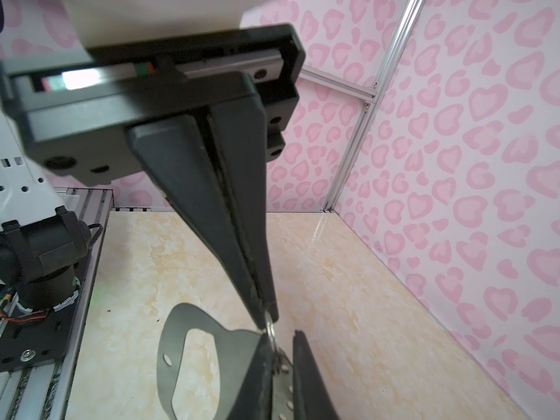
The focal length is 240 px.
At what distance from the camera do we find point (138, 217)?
57.5 centimetres

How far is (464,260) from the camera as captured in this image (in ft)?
1.835

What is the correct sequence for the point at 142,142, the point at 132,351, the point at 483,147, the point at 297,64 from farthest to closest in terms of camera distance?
the point at 483,147 → the point at 132,351 → the point at 297,64 → the point at 142,142

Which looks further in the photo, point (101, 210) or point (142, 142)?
point (101, 210)

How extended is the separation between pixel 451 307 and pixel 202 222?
2.316 feet

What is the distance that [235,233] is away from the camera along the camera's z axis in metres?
0.087

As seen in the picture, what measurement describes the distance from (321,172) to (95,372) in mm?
765

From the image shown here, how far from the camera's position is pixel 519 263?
47.6cm

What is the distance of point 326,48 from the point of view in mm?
660

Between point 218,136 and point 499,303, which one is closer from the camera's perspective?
point 218,136

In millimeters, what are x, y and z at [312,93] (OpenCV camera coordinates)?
(98, -327, 709)

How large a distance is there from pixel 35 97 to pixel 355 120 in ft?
2.800

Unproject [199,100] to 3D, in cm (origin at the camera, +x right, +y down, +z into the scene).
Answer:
(-2.7, -3.4, 7.8)

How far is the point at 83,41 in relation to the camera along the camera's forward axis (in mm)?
73

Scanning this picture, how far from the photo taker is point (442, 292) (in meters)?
0.596

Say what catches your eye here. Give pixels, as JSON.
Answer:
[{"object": "thin wire ring", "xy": [270, 333]}]

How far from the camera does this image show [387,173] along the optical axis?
74.8cm
